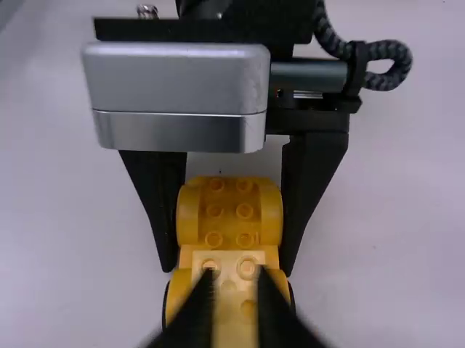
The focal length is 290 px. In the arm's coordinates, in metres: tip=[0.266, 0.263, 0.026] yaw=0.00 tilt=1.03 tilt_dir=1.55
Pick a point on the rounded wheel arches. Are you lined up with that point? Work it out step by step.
Rounded wheel arches: at (272, 210)
Going straight down, the gripper lands at: (234, 295)
Offset right in the picture ≈ 0.019 m
Offset up in the picture ≈ 0.038 m
Picture right, in the arm's axes = (cos(yaw), sin(yaw)) = (cos(0.00), sin(0.00)) = (1.000, 0.000)
Picture up, in the arm's axes = (-sin(yaw), cos(yaw)) = (0.000, 1.000)
Move = offset right · picture right + offset up · picture up = 0.019 · (1.000, 0.000) + 0.038 · (0.000, 1.000) = (0.019, 0.038) m
Goal = tip + move = (0.266, 0.263) + (0.019, 0.038) = (0.285, 0.301) m
Distance to move = √(0.019² + 0.038²) = 0.042 m
Lined up (within 0.02 m)? 0.042 ≥ 0.02, so no
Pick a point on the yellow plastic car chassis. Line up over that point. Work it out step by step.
Yellow plastic car chassis: at (229, 227)
Going straight down, the gripper lands at: (234, 295)
Offset right in the picture ≈ -0.002 m
Offset up in the picture ≈ 0.033 m
Picture right, in the arm's axes = (cos(yaw), sin(yaw)) = (cos(0.00), sin(0.00)) = (1.000, 0.000)
Picture up, in the arm's axes = (-sin(yaw), cos(yaw)) = (0.000, 1.000)
Move = offset right · picture right + offset up · picture up = -0.002 · (1.000, 0.000) + 0.033 · (0.000, 1.000) = (-0.002, 0.033) m
Goal = tip + move = (0.266, 0.263) + (-0.002, 0.033) = (0.264, 0.296) m
Distance to move = √((-0.002)² + 0.033²) = 0.033 m
Lined up before moving (within 0.02 m)? 0.033 ≥ 0.02, so no
